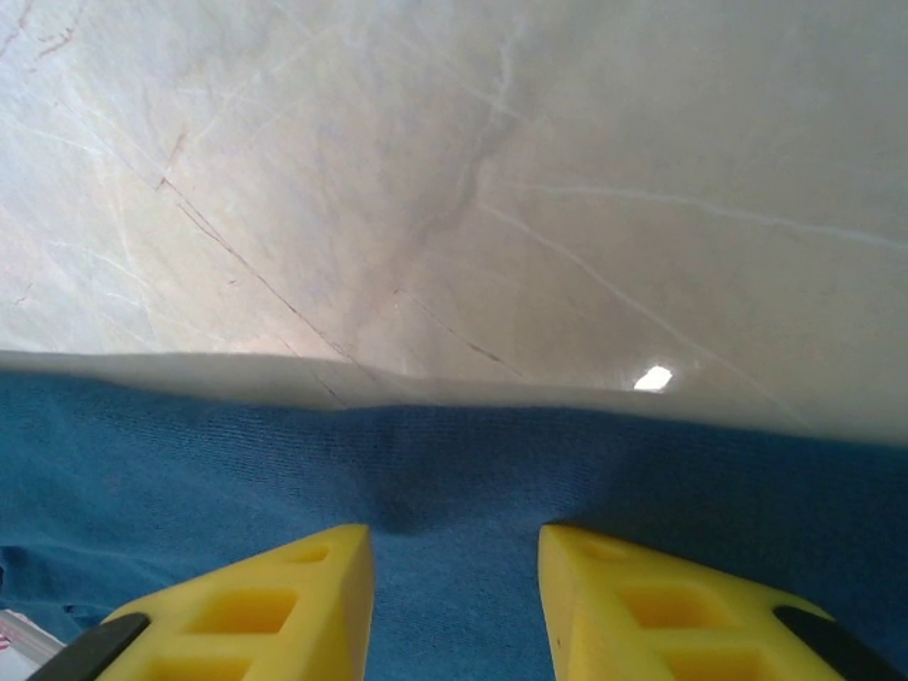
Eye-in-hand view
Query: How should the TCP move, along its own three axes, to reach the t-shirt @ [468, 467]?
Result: 0.002 m to the right, 0.015 m up and 0.003 m forward
